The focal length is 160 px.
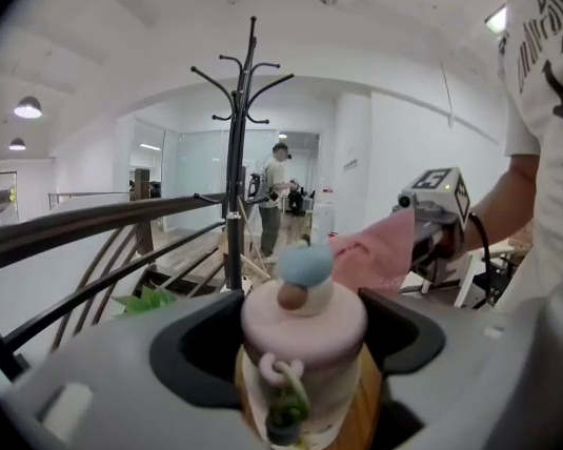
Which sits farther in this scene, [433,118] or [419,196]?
[433,118]

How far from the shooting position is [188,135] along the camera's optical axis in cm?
330.1

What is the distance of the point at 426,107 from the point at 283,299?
7.283 feet

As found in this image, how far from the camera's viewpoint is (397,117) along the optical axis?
1126mm

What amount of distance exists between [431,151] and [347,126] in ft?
4.017

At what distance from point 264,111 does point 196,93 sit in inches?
74.00

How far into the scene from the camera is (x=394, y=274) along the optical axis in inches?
4.78

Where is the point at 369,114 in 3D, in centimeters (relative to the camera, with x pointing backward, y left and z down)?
(-121.9, -86.0, -110.5)

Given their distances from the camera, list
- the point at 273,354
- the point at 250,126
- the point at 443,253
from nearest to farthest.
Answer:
the point at 273,354
the point at 443,253
the point at 250,126

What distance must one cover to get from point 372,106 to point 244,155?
2.746m

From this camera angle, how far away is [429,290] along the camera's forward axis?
1447mm

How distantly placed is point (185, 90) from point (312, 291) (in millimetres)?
2342

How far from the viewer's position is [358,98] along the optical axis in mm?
1480

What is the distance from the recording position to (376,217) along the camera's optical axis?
139.3cm

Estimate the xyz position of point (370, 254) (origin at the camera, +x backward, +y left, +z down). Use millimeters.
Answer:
(-132, -82, 29)

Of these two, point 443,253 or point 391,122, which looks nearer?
point 443,253

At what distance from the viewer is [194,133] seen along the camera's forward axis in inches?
128.73

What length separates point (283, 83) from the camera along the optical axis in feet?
4.150

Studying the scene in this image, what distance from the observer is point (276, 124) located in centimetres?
300.3

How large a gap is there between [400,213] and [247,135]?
3.730 metres

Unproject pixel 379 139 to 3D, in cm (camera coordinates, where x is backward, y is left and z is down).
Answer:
(-121.7, -91.9, -81.5)

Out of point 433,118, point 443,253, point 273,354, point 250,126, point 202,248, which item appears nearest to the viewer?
point 273,354
